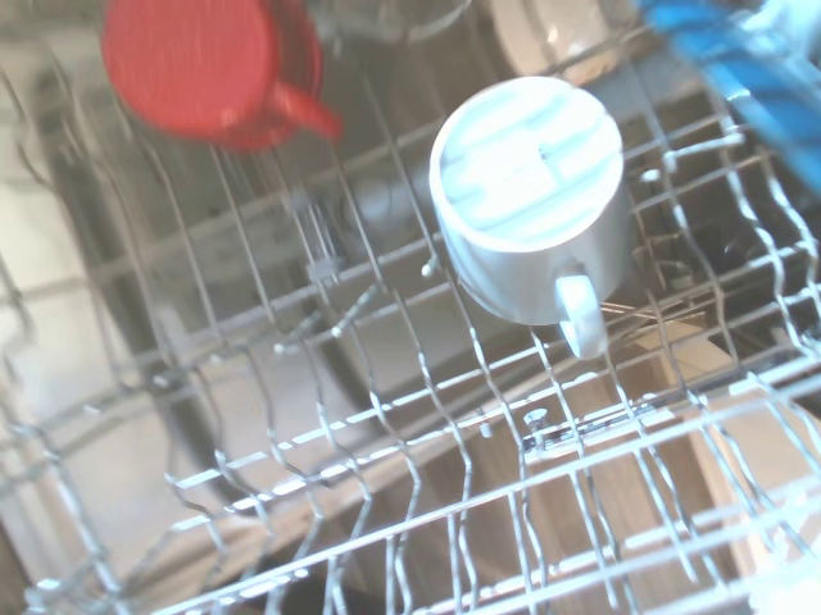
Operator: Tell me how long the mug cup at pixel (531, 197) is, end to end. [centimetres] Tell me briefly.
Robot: A ruler laid along the mug cup at pixel (531, 197) would read about 11 cm.
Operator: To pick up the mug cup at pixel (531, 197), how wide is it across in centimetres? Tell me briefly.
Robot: Side to side, the width of the mug cup at pixel (531, 197) is about 8 cm.
